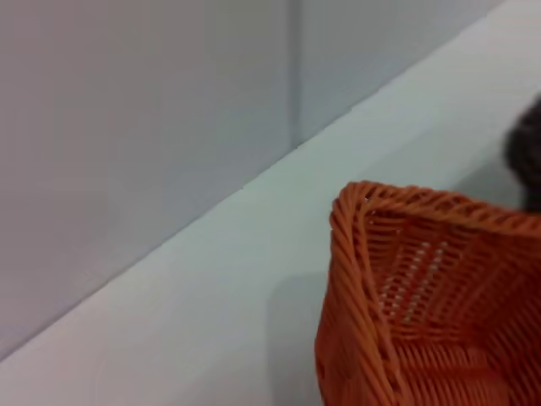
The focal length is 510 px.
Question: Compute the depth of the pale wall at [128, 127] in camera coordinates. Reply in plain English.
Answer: It's 34.8 cm away.

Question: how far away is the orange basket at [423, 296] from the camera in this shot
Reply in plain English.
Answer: 33.5 cm.

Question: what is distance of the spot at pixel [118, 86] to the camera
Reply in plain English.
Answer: I'd estimate 32.3 cm.

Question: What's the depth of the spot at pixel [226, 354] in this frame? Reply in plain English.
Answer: I'd say 36.2 cm.

